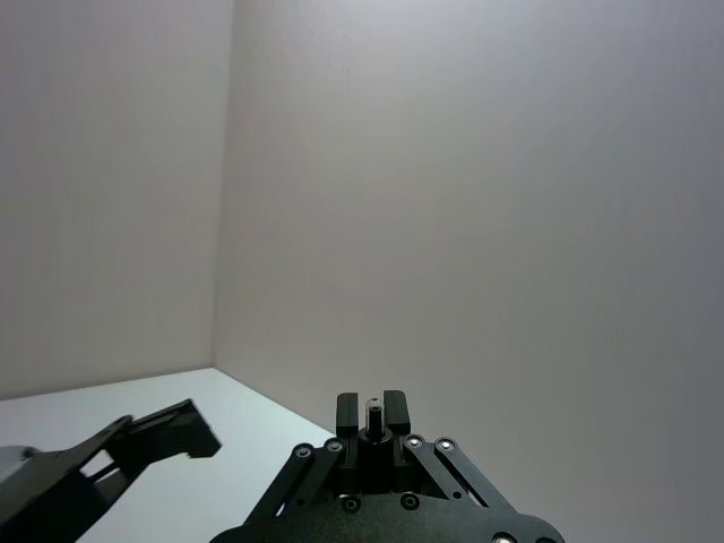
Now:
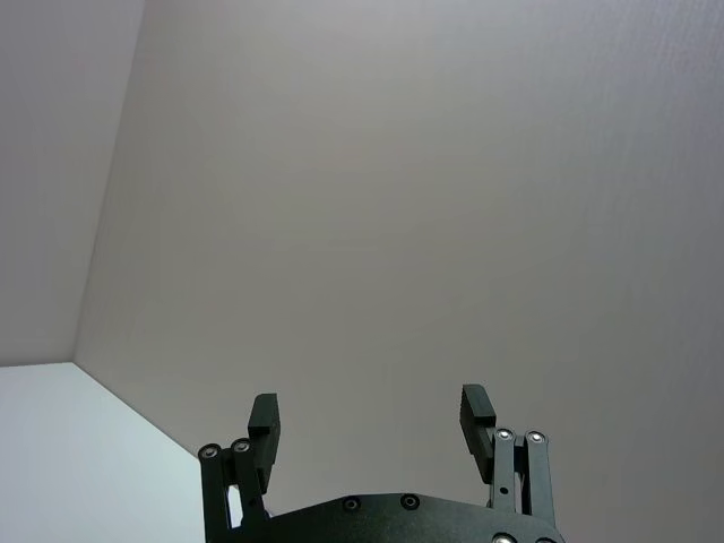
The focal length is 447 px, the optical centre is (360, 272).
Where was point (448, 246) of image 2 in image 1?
[485, 236]
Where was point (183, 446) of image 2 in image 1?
[309, 418]
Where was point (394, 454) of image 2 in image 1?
[468, 399]
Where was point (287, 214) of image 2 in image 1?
[362, 230]
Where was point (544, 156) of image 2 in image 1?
[546, 158]
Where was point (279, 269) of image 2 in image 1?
[362, 273]
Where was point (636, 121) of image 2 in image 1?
[609, 122]
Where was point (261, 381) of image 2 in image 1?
[361, 360]
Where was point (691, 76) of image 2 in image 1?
[644, 83]
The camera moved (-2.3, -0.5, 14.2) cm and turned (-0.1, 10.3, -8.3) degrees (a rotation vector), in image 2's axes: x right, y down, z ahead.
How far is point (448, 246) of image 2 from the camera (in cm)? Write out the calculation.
In image 1: (485, 236)
Lens distortion: small
Without the rotation = (485, 236) rotated by (0.1, -10.3, 8.3) degrees = (406, 249)
Shift in x = 406 - 448 = -42 px
Pixels from centre = 406 - 360 = 46 px
Depth = (focal length * move right - pixels from centre * move ahead) / shift = (447 * (-2.3) - 46 * 14.2) / (-42) = (-1028.1 - 653.2) / (-42) = -1681.3 / (-42) = 40.0 cm
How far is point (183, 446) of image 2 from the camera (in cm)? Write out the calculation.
In image 1: (309, 418)
Lens distortion: small
Without the rotation = (309, 418) rotated by (0.1, -10.3, 8.3) degrees = (204, 408)
Shift in y = 408 - 446 = -38 px
Pixels from centre = 408 - 272 = 136 px
Depth = (focal length * move down - pixels from centre * move ahead) / shift = (447 * (-0.5) - 136 * 14.2) / (-38) = (-223.5 - 1931.2) / (-38) = -2154.7 / (-38) = 56.7 cm
